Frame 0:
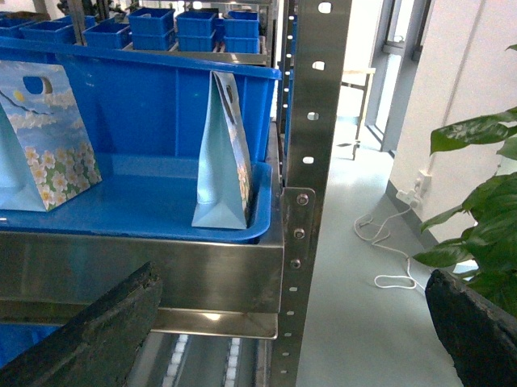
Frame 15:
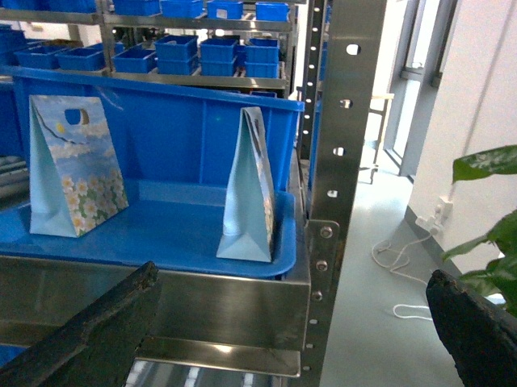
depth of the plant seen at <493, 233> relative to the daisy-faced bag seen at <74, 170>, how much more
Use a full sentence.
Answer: From the camera, the plant seen at <493, 233> is more distant than the daisy-faced bag seen at <74, 170> by 568 millimetres.
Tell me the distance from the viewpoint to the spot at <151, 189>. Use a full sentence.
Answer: The camera sees the spot at <151, 189> at a depth of 502 millimetres.
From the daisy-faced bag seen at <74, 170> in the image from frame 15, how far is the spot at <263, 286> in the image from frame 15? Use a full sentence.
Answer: Measured in 3D, the distance from the daisy-faced bag seen at <74, 170> in the image from frame 15 to the spot at <263, 286> in the image from frame 15 is 250 millimetres.
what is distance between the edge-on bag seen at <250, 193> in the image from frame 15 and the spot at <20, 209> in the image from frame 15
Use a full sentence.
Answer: The segment joining the edge-on bag seen at <250, 193> in the image from frame 15 and the spot at <20, 209> in the image from frame 15 has a length of 262 millimetres.
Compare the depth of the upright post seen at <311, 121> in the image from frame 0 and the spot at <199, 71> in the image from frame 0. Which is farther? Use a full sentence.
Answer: Out of the upright post seen at <311, 121> in the image from frame 0 and the spot at <199, 71> in the image from frame 0, the one further from the camera is the spot at <199, 71> in the image from frame 0.
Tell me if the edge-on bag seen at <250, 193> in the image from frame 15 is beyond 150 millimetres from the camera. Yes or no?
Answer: Yes
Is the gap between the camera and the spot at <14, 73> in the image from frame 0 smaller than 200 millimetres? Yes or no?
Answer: No
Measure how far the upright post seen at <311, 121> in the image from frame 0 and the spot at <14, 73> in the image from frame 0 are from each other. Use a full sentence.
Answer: From the upright post seen at <311, 121> in the image from frame 0 to the spot at <14, 73> in the image from frame 0 it is 302 millimetres.
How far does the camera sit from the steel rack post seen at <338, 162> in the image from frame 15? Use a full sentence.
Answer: Measured from the camera, the steel rack post seen at <338, 162> in the image from frame 15 is 355 millimetres away.
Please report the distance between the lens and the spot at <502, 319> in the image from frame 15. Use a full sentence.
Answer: Along the camera's viewing axis, the spot at <502, 319> in the image from frame 15 is 75 millimetres out.
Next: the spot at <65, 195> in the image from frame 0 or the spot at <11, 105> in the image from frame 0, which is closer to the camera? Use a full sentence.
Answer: Looking at the spot at <65, 195> in the image from frame 0 and the spot at <11, 105> in the image from frame 0, what sits nearer the lens is the spot at <11, 105> in the image from frame 0.
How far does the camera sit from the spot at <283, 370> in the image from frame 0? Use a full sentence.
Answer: The spot at <283, 370> in the image from frame 0 has a depth from the camera of 587 millimetres.
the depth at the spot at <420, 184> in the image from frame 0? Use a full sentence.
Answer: The spot at <420, 184> in the image from frame 0 has a depth from the camera of 1713 millimetres.
